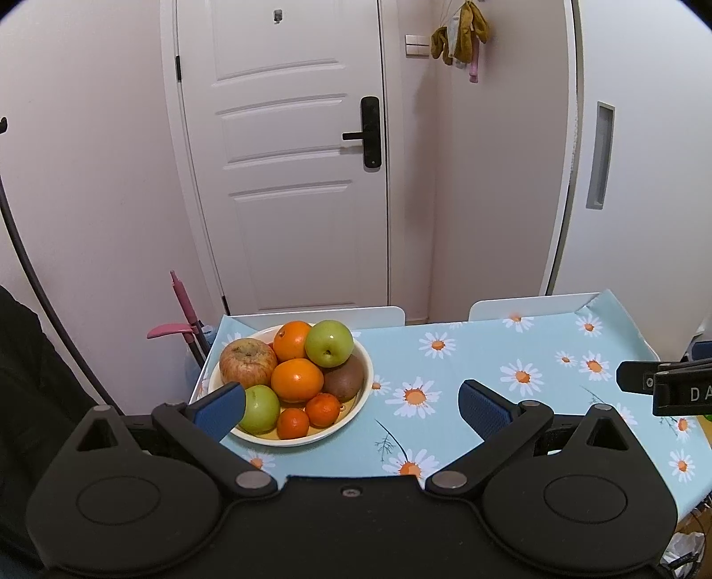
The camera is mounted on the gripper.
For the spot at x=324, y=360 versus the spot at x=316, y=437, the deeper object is the spot at x=324, y=360.
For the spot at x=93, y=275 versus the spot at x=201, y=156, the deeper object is the spot at x=201, y=156.
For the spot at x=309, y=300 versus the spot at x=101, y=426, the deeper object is the spot at x=309, y=300.
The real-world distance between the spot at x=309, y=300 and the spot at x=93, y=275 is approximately 97.9 cm.
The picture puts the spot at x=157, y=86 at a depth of 86.9 cm.
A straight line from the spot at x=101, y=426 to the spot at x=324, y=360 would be 29.6 cm long.
